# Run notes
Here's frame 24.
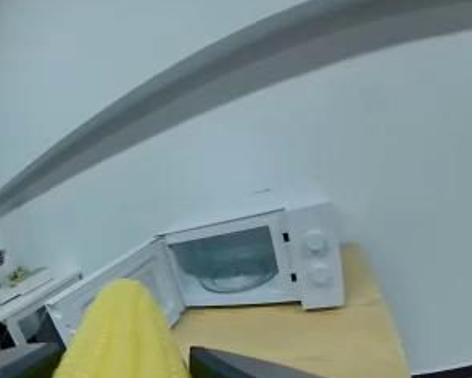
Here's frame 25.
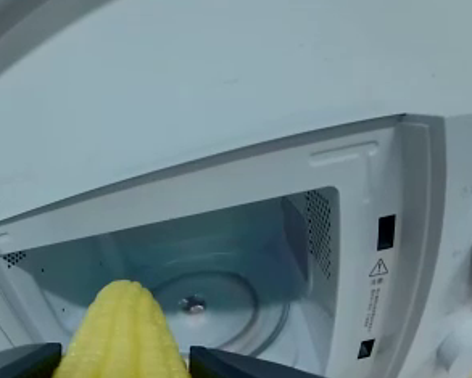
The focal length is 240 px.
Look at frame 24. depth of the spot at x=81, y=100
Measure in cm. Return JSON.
{"answer_cm": 88.0}

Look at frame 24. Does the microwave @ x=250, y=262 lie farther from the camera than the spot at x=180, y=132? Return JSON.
{"answer": false}

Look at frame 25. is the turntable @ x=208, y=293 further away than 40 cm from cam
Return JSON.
{"answer": false}

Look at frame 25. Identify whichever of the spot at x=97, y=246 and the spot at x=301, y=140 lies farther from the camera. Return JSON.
{"answer": "spot at x=97, y=246"}

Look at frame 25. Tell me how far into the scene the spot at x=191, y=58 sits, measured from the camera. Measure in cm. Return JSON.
{"answer_cm": 45.4}

